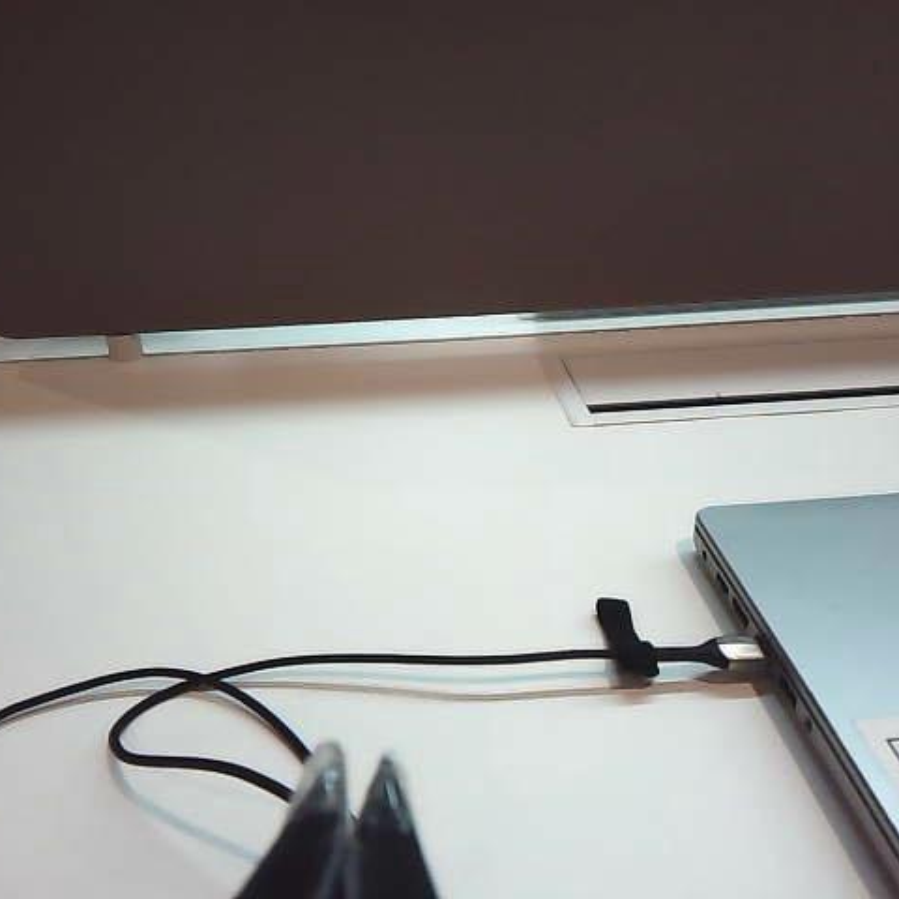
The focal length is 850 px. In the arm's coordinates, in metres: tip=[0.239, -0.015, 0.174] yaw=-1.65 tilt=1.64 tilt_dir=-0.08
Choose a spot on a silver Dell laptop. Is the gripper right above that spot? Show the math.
Silver Dell laptop: pixel (879, 600)
Where the gripper would land: below the image
Offset right in the image ~ 0.170 m
Offset up in the image ~ 0.206 m
Image right, in the arm's axes = (cos(yaw), sin(yaw)) = (cos(-1.65), sin(-1.65)) = (-0.079, -0.997)
Image up, in the arm's axes = (-sin(yaw), cos(yaw)) = (0.997, -0.079)
Move = offset right * image right + offset up * image up = 0.170 * (-0.079, -0.997) + 0.206 * (0.997, -0.079) = (0.192, -0.186) m
Target = tip + move = (0.239, -0.015) + (0.192, -0.186) = (0.431, -0.201) m
Distance to move = sqrt(0.192**2 + (-0.186)**2) = 0.267 m
Lined up (within 0.02 m)? 0.267 >= 0.02, so no
